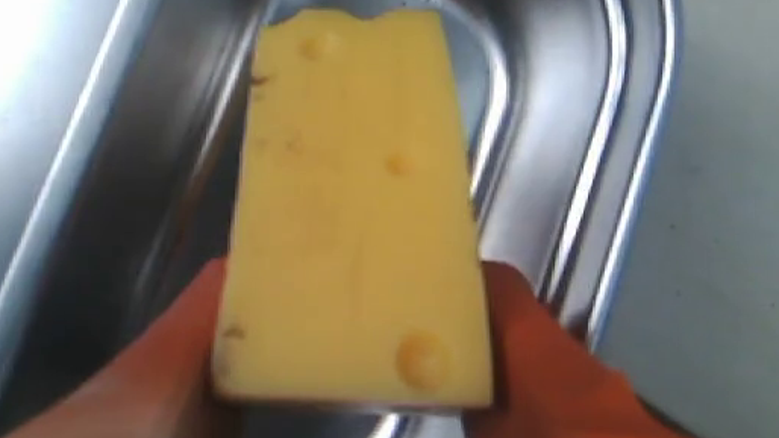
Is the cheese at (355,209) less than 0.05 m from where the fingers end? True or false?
true
